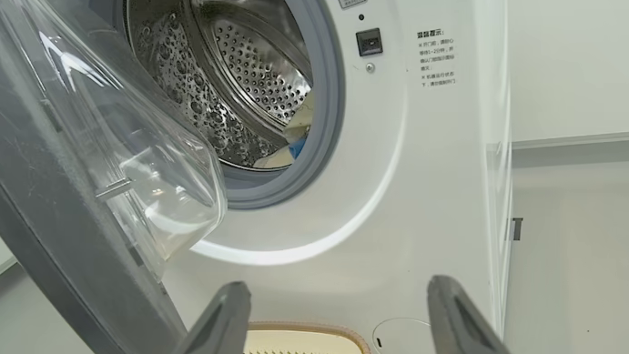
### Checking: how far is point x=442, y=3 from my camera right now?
36.0 cm.

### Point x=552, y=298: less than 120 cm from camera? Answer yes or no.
Yes.

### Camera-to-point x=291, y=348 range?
59.9 cm.

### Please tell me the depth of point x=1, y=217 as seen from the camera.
20.3 cm.

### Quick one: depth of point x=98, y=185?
25.2 cm.

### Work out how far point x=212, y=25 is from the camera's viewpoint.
79.9 cm.

